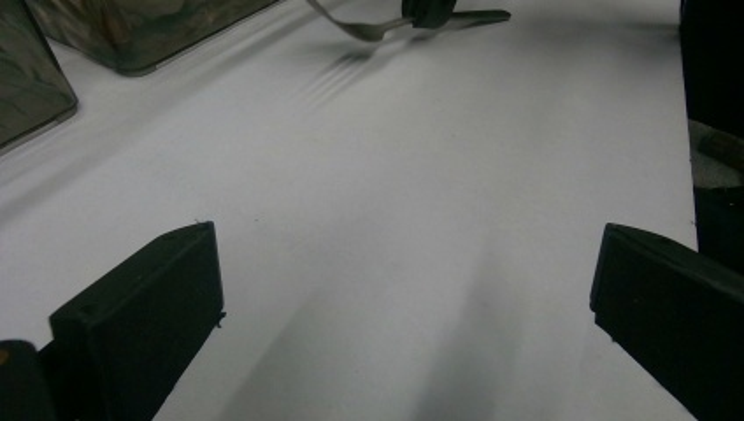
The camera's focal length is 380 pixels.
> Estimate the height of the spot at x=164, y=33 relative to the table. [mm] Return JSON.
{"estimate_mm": 16}
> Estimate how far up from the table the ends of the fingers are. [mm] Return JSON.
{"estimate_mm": 31}
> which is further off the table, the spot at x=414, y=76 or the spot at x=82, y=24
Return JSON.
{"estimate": "spot at x=82, y=24"}
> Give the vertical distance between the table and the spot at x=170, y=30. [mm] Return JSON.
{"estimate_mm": 16}
